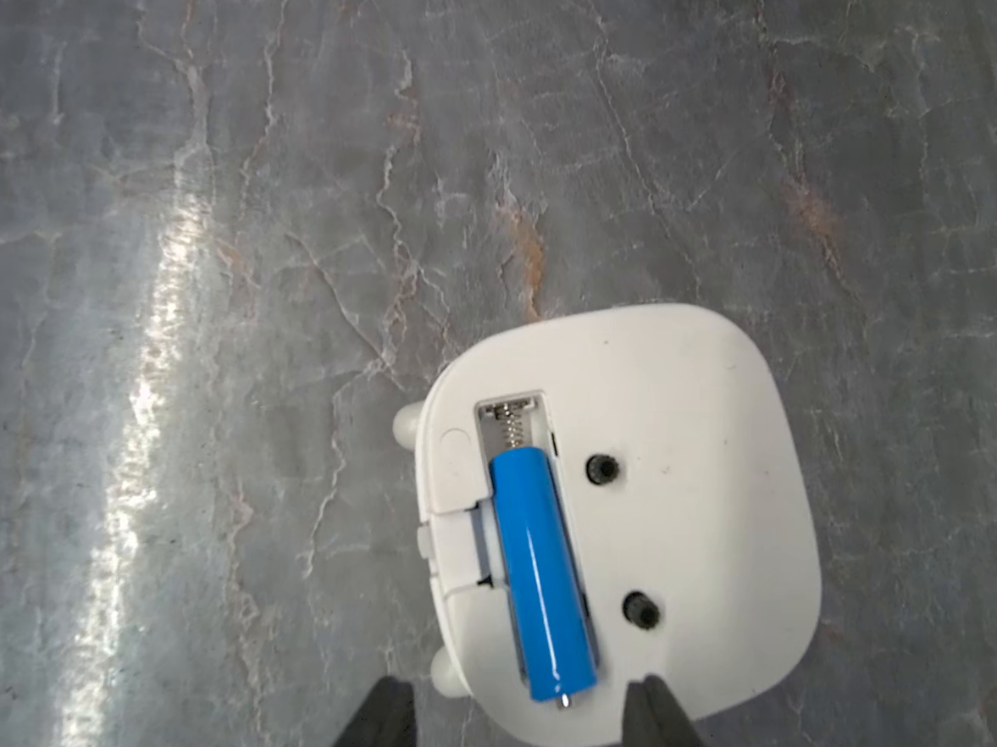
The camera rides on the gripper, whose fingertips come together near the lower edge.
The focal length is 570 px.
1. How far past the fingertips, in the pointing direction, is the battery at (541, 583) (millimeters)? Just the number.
27
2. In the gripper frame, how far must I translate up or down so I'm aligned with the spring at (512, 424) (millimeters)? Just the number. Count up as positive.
21
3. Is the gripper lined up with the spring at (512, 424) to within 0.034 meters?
Yes.
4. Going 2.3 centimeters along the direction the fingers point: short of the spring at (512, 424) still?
Yes.
